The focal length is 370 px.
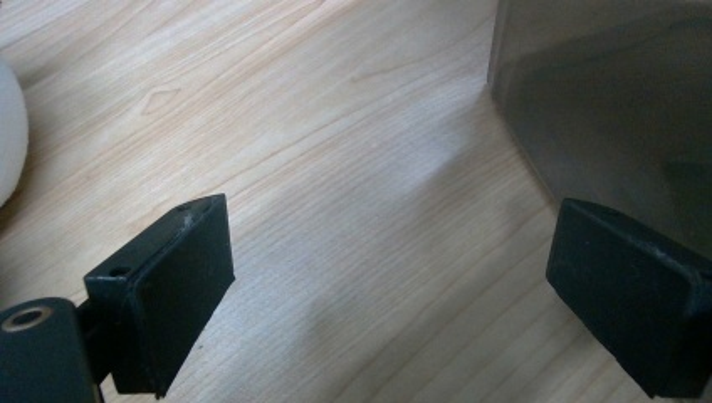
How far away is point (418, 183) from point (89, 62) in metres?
0.192

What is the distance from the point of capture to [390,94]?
167mm

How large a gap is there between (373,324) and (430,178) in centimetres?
6.1

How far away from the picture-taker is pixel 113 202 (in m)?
0.159

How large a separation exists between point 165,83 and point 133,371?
162mm

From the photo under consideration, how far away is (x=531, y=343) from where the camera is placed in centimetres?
11.9

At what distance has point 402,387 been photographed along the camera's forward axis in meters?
0.118

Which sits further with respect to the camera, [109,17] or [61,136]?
[109,17]

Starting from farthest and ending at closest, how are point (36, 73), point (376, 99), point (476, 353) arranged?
point (36, 73) > point (376, 99) > point (476, 353)

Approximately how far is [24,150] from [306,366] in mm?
156

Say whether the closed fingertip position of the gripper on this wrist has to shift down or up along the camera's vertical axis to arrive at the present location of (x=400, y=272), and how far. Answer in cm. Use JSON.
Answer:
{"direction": "down", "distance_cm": 1.8}

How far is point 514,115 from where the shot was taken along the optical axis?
14.6 cm

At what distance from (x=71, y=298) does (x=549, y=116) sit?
0.194 m

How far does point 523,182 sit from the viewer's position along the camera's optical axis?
0.467 ft

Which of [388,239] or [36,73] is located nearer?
[388,239]

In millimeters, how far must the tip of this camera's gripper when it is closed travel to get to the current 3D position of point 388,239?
26

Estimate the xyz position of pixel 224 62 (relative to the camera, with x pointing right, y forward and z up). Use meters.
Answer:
(-0.068, 0.187, 0.072)

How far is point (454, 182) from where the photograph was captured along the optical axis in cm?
14.6

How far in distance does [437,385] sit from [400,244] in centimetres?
4.9

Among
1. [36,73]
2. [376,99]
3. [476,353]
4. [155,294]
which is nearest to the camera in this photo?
[155,294]

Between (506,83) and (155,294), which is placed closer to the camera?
(155,294)

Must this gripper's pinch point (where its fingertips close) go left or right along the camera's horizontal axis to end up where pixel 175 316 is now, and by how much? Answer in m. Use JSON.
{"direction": "left", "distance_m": 0.046}

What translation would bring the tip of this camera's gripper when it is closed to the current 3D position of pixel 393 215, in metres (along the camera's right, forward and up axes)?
(0.005, 0.029, 0.002)

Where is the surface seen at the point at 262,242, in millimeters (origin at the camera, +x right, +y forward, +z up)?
(-37, 144, -16)

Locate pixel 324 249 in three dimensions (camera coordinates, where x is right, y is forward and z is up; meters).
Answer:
(-0.012, 0.140, -0.018)

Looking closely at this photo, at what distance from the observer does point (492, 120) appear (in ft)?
0.511

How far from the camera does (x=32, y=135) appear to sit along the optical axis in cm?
18.1
